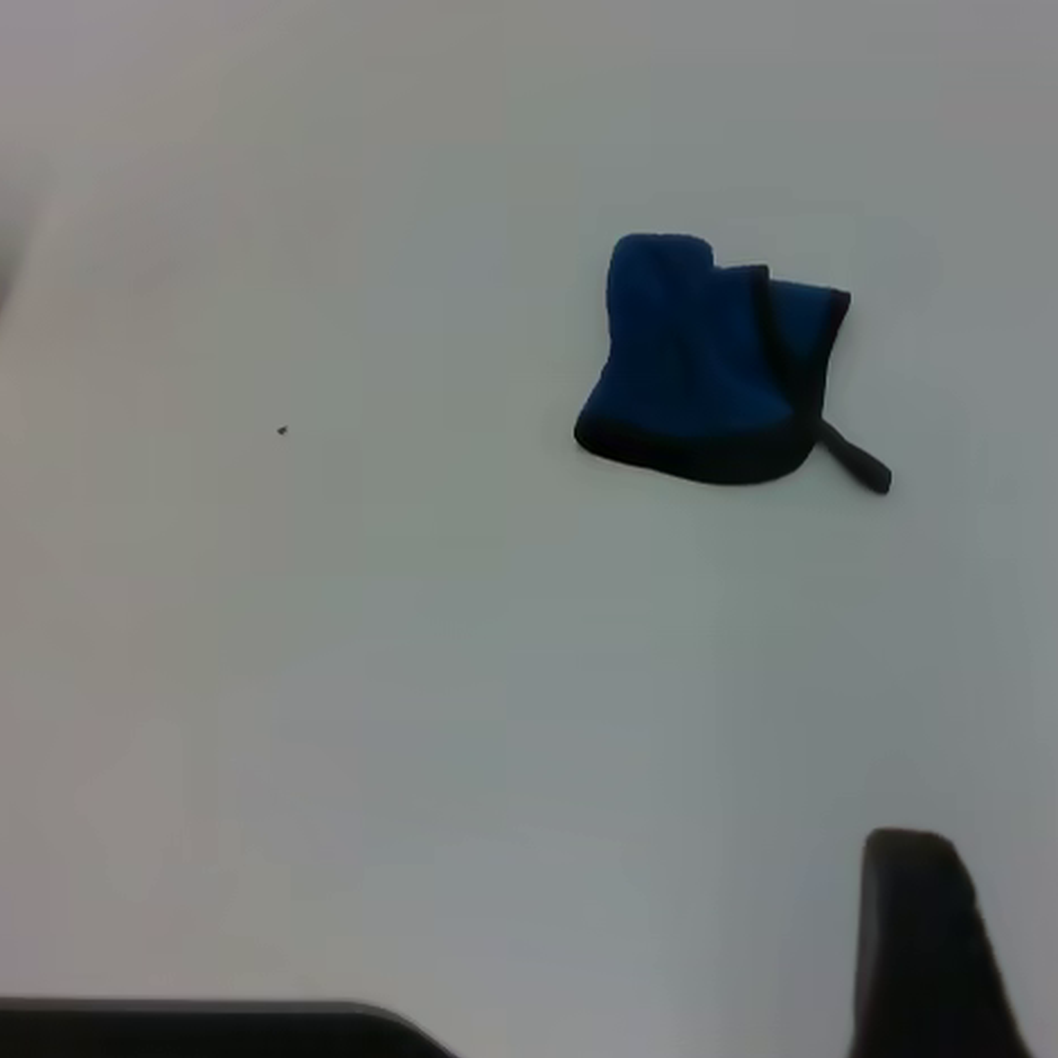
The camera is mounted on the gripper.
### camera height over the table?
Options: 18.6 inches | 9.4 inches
18.6 inches

